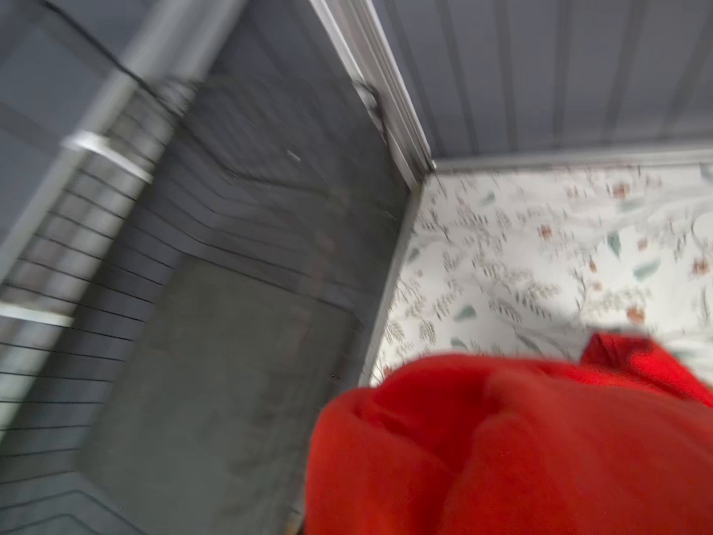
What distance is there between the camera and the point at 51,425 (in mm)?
171

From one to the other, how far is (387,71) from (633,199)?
0.340 m

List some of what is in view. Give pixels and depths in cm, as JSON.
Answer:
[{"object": "cloth", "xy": [527, 440], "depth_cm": 8.2}]

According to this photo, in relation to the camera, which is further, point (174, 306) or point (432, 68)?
point (432, 68)

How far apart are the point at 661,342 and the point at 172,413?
436 millimetres

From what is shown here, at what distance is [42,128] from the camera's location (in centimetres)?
16.6

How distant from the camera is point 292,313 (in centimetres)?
17.3

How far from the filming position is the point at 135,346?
0.653 feet

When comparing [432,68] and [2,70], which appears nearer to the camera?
[2,70]

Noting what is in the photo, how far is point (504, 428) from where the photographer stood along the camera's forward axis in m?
0.088

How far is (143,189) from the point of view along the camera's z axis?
0.198m

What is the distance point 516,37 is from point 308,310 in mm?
369

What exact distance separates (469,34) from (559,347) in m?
0.350

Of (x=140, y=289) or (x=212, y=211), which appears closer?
(x=140, y=289)

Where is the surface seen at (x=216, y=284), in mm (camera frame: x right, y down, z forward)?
(-93, 10, 198)

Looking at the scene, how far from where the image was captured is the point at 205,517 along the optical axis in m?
0.081

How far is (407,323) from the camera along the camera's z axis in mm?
442

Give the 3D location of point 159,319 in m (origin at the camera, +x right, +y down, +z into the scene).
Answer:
(-0.133, 0.033, 0.201)
